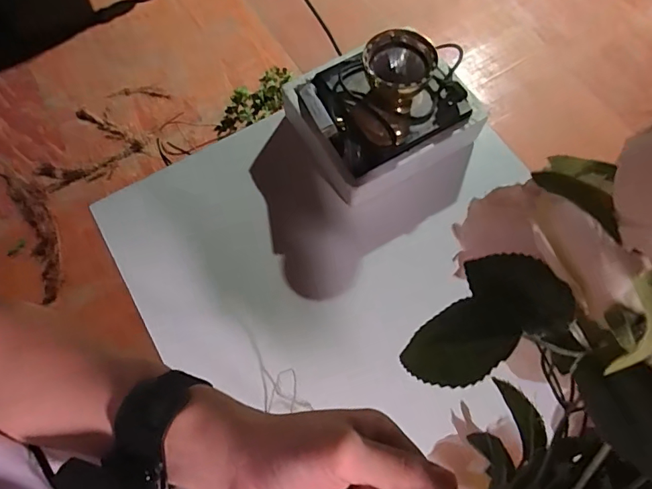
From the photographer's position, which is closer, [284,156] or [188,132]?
[284,156]

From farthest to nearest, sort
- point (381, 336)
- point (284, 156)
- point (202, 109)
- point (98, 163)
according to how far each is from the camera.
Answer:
point (202, 109) > point (98, 163) > point (284, 156) > point (381, 336)

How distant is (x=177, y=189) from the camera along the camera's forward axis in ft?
2.706

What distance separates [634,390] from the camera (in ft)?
0.485

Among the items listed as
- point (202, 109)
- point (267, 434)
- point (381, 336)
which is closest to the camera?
point (267, 434)

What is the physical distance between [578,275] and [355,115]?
0.656 m

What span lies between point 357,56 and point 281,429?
2.251ft

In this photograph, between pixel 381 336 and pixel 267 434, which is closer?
pixel 267 434

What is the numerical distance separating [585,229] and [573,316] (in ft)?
0.104

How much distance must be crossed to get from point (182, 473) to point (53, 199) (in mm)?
1618

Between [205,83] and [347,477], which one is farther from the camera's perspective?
[205,83]

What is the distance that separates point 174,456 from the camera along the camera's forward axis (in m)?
0.282

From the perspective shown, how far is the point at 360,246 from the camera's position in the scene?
83.7 centimetres

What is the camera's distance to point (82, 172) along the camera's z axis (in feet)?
5.477

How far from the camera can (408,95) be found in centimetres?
75.1

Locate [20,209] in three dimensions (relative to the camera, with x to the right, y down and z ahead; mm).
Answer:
(-1068, -121, 1624)

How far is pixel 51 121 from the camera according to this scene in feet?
5.794

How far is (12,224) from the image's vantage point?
5.262 ft

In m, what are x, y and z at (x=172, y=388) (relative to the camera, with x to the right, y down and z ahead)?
(-0.097, 0.091, 0.293)

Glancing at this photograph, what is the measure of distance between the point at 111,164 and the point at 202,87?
0.472 metres

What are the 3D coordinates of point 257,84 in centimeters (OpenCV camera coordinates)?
(-27.3, -63.3, 184.6)

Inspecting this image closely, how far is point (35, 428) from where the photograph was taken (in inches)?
11.81

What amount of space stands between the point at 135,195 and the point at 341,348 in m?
0.449
